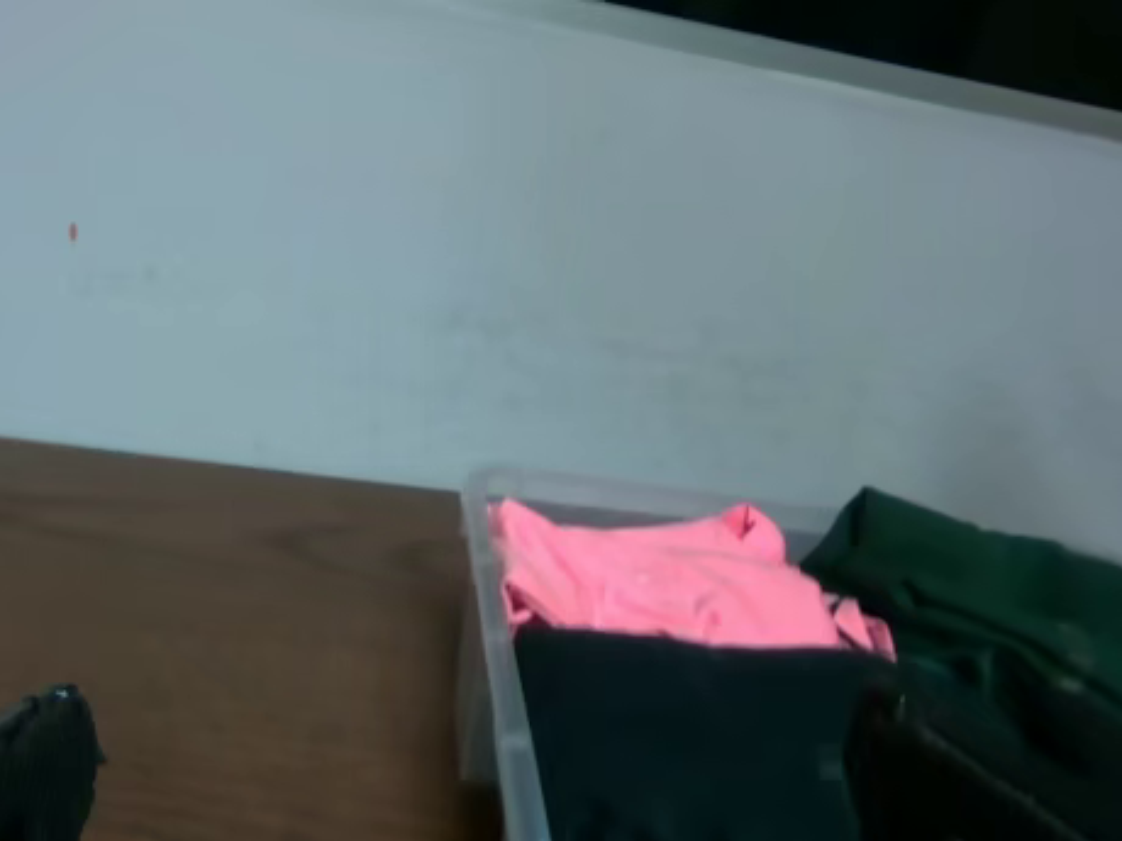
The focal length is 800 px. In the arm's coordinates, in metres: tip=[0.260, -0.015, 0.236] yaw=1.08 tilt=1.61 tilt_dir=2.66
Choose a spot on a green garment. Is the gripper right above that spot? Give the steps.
Green garment: pixel (998, 605)
Spot straight below the gripper: below the image
Offset right in the image ≈ 0.277 m
Offset up in the image ≈ 0.229 m
Image right, in the arm's axes = (cos(yaw), sin(yaw)) = (cos(1.08), sin(1.08)) = (0.471, 0.882)
Image up, in the arm's axes = (-sin(yaw), cos(yaw)) = (-0.882, 0.471)
Move = offset right × image right + offset up × image up = 0.277 × (0.471, 0.882) + 0.229 × (-0.882, 0.471) = (-0.072, 0.352) m
New position = tip + move = (0.260, -0.015) + (-0.072, 0.352) = (0.188, 0.337) m
Length of the move = √((-0.072)² + 0.352²) = 0.359 m
Lined up (within 0.02 m)? 0.359 ≥ 0.02, so no
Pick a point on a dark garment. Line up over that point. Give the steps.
Dark garment: pixel (684, 732)
Spot straight below the gripper: below the image
Offset right in the image ≈ 0.099 m
Offset up in the image ≈ 0.126 m
Image right, in the arm's axes = (cos(yaw), sin(yaw)) = (cos(1.08), sin(1.08)) = (0.471, 0.882)
Image up, in the arm's axes = (-sin(yaw), cos(yaw)) = (-0.882, 0.471)
Move = offset right × image right + offset up × image up = 0.099 × (0.471, 0.882) + 0.126 × (-0.882, 0.471) = (-0.065, 0.147) m
New position = tip + move = (0.260, -0.015) + (-0.065, 0.147) = (0.195, 0.132) m
Length of the move = √((-0.065)² + 0.147²) = 0.161 m
Lined up before moving (within 0.02 m)? 0.161 ≥ 0.02, so no
